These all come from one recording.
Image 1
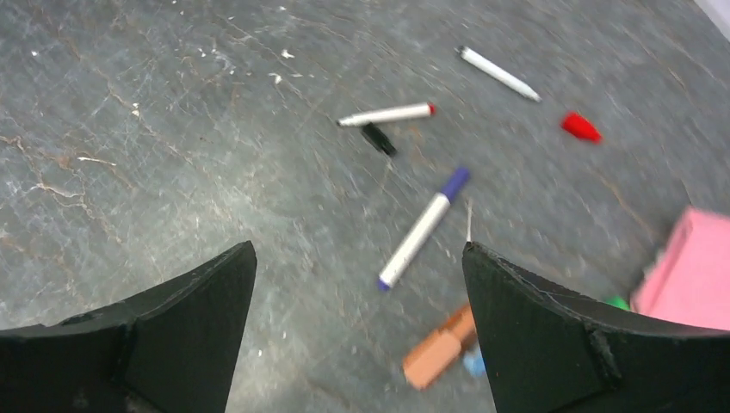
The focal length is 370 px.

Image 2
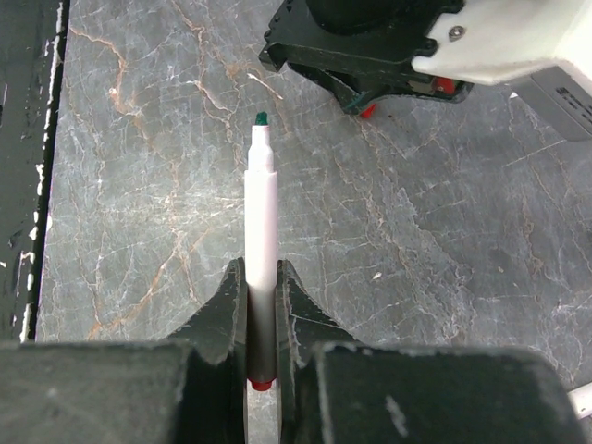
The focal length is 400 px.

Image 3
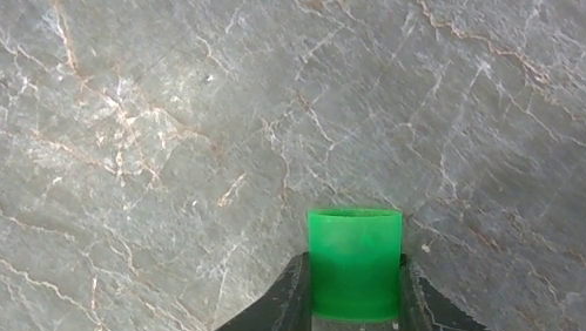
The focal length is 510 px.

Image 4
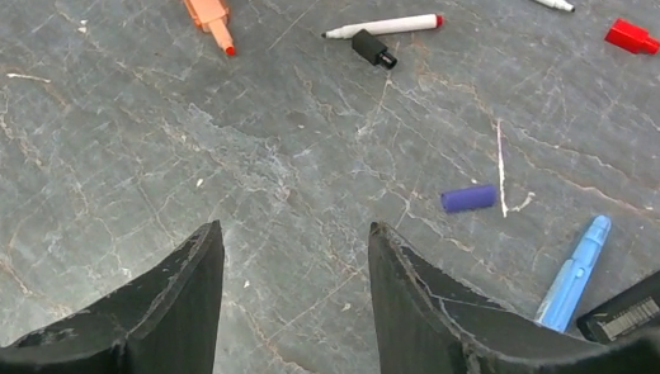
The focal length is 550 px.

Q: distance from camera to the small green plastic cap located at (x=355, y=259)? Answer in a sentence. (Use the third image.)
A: From the look of it, the small green plastic cap located at (x=355, y=259) is 5.3 inches from the camera.
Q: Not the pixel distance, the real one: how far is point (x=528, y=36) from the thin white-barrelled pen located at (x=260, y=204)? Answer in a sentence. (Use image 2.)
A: Measured point to point, point (x=528, y=36) and the thin white-barrelled pen located at (x=260, y=204) are 4.0 inches apart.
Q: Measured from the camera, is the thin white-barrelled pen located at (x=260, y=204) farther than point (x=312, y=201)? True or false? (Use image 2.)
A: False
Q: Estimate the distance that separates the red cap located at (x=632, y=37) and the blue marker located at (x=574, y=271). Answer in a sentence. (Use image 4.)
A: A string stretched from the red cap located at (x=632, y=37) to the blue marker located at (x=574, y=271) would measure 7.3 inches.
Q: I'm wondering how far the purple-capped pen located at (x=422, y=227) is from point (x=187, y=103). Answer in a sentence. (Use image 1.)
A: The distance separating point (x=187, y=103) and the purple-capped pen located at (x=422, y=227) is roughly 9.2 inches.
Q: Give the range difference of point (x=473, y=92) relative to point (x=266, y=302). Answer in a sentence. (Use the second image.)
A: The depth gap between point (x=266, y=302) and the farther point (x=473, y=92) is 7.1 inches.
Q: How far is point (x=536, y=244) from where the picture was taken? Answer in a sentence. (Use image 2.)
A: From where the picture was taken, point (x=536, y=244) is about 10.1 inches away.
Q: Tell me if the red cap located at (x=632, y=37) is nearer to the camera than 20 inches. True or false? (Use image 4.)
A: True
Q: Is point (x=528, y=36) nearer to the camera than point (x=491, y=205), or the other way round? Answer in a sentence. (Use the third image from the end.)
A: Between point (x=528, y=36) and point (x=491, y=205), the nearer to the camera turns out to be point (x=528, y=36).
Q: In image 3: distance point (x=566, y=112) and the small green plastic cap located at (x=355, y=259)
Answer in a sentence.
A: Point (x=566, y=112) and the small green plastic cap located at (x=355, y=259) are 3.1 inches apart.
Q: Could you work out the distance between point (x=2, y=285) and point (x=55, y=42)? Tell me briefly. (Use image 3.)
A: distance from point (x=2, y=285) to point (x=55, y=42) is roughly 2.9 inches
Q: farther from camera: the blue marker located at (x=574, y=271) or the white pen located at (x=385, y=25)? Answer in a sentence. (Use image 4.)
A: Measured from the camera, the farther of the blue marker located at (x=574, y=271) and the white pen located at (x=385, y=25) is the white pen.
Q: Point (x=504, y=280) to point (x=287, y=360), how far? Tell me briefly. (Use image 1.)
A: The Euclidean distance from point (x=504, y=280) to point (x=287, y=360) measures 9.5 inches.
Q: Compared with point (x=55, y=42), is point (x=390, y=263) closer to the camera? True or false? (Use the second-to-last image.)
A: True
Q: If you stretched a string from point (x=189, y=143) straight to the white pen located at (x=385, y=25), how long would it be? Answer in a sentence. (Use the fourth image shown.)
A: The distance of point (x=189, y=143) from the white pen located at (x=385, y=25) is about 6.3 inches.
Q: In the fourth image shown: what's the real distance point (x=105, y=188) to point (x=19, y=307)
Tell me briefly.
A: As the crow flies, point (x=105, y=188) to point (x=19, y=307) is 3.3 inches.
